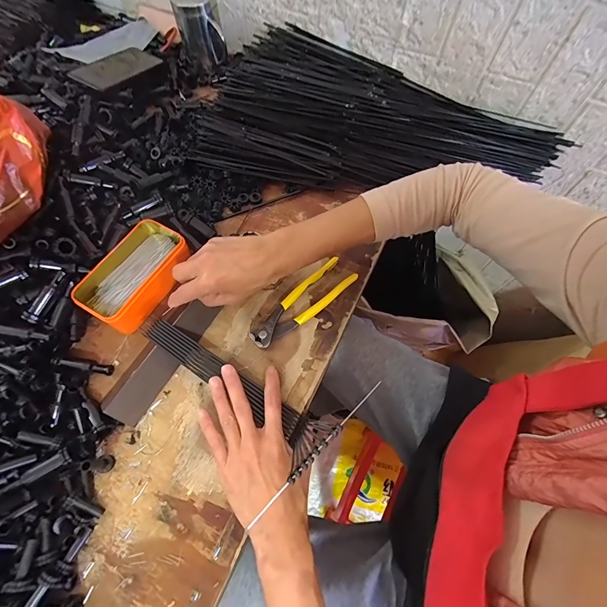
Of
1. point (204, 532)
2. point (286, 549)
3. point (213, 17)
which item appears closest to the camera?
point (286, 549)

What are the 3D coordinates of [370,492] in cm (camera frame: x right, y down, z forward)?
(20.0, 56.3, 96.0)

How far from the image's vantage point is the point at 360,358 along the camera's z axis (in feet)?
1.523

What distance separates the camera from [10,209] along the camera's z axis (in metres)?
0.353

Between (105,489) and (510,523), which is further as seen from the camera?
(105,489)

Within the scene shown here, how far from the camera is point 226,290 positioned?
14.19 inches

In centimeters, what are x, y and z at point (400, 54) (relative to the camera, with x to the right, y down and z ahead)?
(15.8, -40.5, 52.4)

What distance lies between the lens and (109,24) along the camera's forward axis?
2.239 ft

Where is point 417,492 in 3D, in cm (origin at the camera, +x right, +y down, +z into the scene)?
(15.7, 26.0, 44.3)

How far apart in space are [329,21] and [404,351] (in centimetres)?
55.4

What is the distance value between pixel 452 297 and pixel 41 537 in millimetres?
938

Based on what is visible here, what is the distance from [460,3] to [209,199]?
0.435 metres

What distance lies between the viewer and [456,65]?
500 millimetres

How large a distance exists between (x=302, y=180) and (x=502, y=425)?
41.9 centimetres

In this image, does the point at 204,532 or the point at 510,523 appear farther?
the point at 204,532

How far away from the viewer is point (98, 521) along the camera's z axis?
332 millimetres

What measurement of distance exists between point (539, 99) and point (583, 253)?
0.395 meters

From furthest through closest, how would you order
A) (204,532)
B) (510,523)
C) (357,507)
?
(357,507), (204,532), (510,523)

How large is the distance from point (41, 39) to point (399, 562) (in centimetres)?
104.2

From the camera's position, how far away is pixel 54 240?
38.7 cm

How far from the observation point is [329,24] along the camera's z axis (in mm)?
534

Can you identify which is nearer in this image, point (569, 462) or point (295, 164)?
point (569, 462)

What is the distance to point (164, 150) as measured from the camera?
0.516 meters
